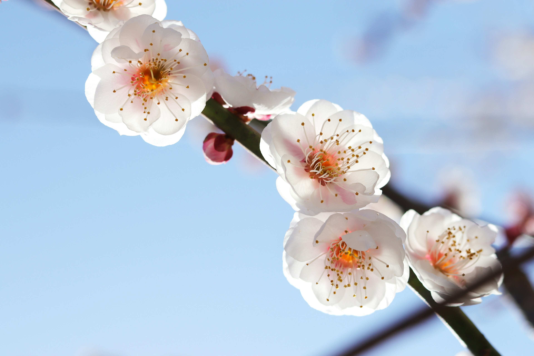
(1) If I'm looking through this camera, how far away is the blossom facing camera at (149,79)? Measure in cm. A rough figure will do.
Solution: about 11 cm
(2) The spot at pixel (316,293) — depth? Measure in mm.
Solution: about 105 mm
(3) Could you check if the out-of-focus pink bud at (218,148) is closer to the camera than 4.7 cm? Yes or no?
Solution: no
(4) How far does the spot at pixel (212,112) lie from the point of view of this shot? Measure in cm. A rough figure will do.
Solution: about 11 cm
